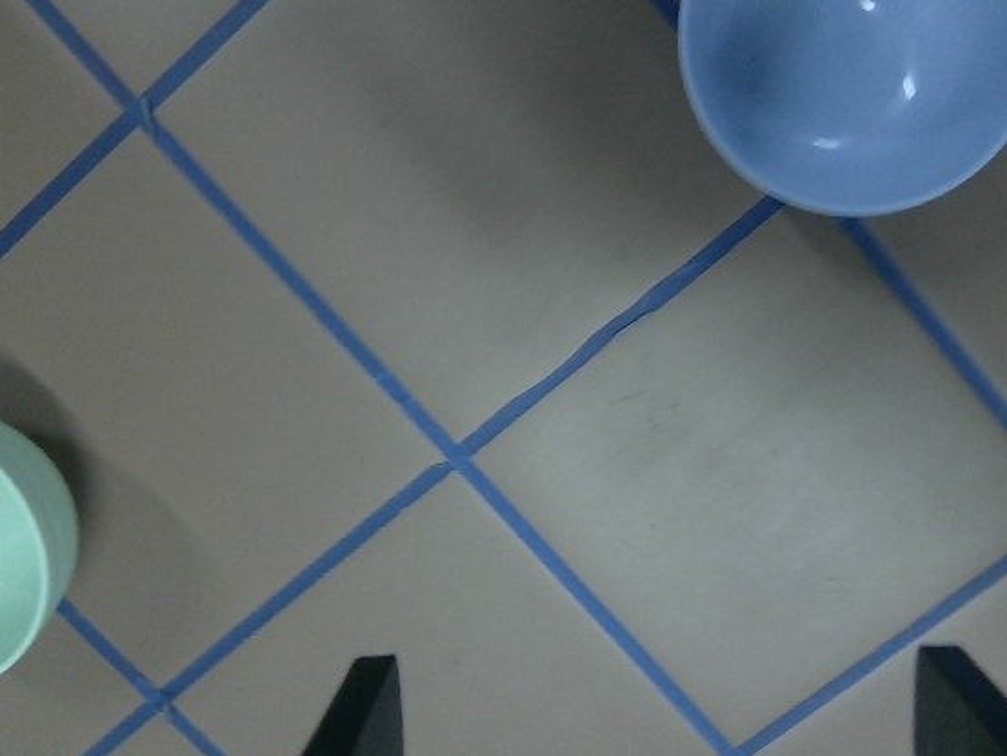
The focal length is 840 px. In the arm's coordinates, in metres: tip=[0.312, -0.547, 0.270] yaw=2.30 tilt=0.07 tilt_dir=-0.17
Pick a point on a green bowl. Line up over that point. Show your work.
Green bowl: at (39, 513)
Where the gripper would land: (644, 398)
Offset right in the image: about -0.286 m
Offset up in the image: about -0.044 m
Image right, in the arm's axes = (cos(yaw), sin(yaw)) = (cos(2.30), sin(2.30)) = (-0.666, 0.746)
Image up, in the arm's axes = (-sin(yaw), cos(yaw)) = (-0.746, -0.666)
Move = offset right * image right + offset up * image up = -0.286 * (-0.666, 0.746) + (-0.044) * (-0.746, -0.666) = (0.223, -0.184) m
New position = tip + move = (0.312, -0.547) + (0.223, -0.184) = (0.535, -0.731) m
Length of the move = sqrt(0.223^2 + (-0.184)^2) = 0.289 m
Lined up before moving (within 0.02 m)? 0.289 >= 0.02, so no
